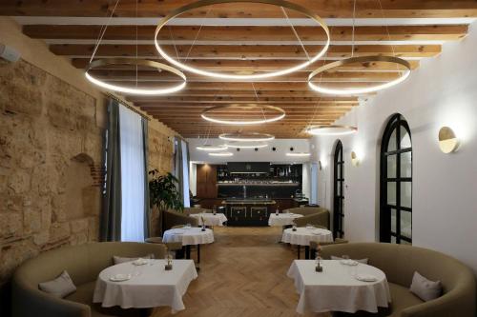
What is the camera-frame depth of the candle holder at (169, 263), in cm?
395.9
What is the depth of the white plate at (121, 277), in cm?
356.8
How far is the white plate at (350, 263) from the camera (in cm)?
419.5
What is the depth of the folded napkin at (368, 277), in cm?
360.9
